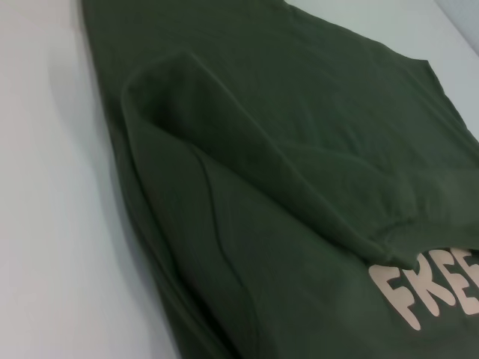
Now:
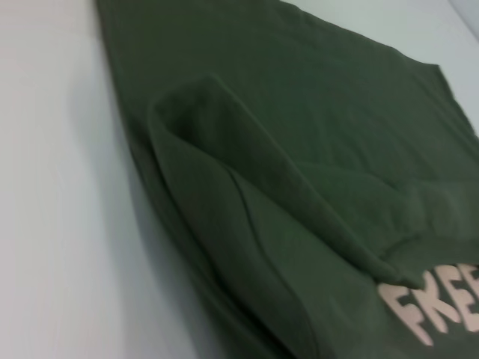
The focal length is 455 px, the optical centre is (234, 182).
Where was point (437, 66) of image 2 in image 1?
[426, 61]
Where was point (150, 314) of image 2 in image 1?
[128, 299]
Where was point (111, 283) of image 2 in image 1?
[85, 265]
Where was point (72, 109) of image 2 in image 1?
[47, 90]
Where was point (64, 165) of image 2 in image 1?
[38, 146]
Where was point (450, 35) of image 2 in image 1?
[439, 35]
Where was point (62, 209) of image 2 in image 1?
[34, 190]
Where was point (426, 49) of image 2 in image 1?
[416, 48]
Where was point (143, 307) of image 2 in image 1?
[120, 291]
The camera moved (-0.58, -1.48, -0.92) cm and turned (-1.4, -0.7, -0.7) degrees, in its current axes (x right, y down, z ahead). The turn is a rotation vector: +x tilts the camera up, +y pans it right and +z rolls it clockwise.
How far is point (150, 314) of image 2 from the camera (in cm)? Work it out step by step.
Match in image 1: (128, 299)
Lens distortion: small
With the camera's turn undone = (128, 299) rotated by (1.4, 0.7, 0.7) degrees = (133, 286)
Parallax in y = 286 - 314 = -28 px
Pixels from centre = 286 - 182 = 104 px
Depth = (focal length × move down - pixels from centre × move ahead) / parallax = (455 × (-1.48) - 104 × (-0.92)) / (-28) = (-673.4 - (-95.68)) / (-28) = -577.72 / (-28) = 20.6 cm
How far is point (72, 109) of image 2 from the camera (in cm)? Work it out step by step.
Match in image 1: (47, 90)
Lens distortion: small
With the camera's turn undone = (47, 90) rotated by (1.4, 0.7, 0.7) degrees = (54, 77)
Parallax in y = 77 - 109 = -32 px
Pixels from centre = 77 - 182 = -105 px
Depth = (focal length × move down - pixels from centre × move ahead) / parallax = (455 × (-1.48) - (-105) × (-0.92)) / (-32) = (-673.4 - 96.6) / (-32) = -770 / (-32) = 24.1 cm
